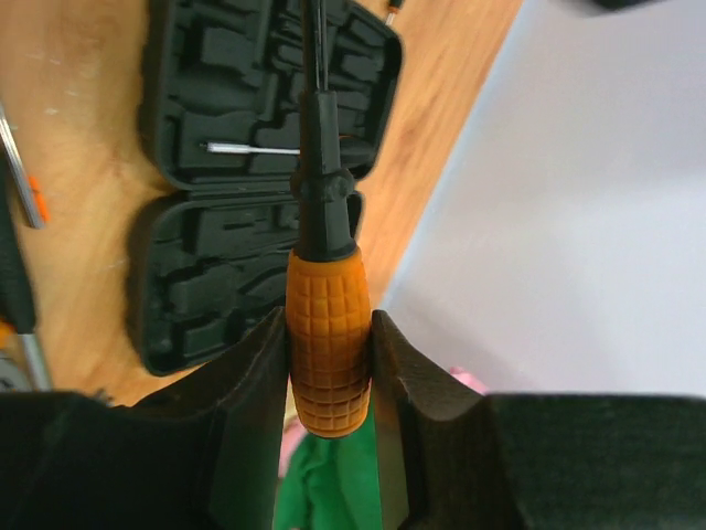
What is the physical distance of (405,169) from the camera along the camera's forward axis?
0.590 meters

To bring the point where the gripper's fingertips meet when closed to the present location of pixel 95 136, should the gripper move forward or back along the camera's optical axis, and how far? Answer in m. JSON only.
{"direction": "forward", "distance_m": 0.100}

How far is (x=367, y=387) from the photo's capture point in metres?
0.133

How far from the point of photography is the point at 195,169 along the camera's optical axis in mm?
292

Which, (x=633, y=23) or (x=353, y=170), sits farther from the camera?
(x=633, y=23)

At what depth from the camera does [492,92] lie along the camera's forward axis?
697 millimetres

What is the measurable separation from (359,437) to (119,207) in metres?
0.395

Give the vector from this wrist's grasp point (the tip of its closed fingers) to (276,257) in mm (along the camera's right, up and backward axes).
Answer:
(-65, 24, -266)

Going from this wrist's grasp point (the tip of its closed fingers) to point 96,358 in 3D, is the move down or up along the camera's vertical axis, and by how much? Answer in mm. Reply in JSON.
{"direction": "down", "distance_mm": 51}

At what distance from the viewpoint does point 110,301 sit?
0.302 metres

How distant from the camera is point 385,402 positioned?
3.20 inches

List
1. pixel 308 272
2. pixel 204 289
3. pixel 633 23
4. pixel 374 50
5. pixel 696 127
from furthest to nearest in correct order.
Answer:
pixel 633 23, pixel 696 127, pixel 374 50, pixel 204 289, pixel 308 272

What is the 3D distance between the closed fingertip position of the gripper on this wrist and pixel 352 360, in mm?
27

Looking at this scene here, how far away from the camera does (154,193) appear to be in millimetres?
295

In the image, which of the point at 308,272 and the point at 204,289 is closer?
the point at 308,272

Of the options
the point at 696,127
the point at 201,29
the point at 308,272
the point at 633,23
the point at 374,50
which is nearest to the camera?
the point at 308,272

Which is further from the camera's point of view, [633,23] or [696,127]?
[633,23]

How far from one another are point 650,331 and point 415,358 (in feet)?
1.975

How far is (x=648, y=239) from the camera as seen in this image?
0.574 m

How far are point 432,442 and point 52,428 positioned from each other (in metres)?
0.035

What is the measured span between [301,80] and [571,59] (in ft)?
1.713

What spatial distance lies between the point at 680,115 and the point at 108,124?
68.4cm

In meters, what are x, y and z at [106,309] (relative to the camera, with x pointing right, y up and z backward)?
(-0.173, -0.034, -0.302)

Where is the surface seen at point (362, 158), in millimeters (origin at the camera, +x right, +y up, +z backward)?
(12, 103, -427)

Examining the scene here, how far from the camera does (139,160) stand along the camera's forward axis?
0.277m

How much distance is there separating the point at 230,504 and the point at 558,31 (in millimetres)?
792

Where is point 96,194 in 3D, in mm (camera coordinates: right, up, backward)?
(-157, 42, -264)
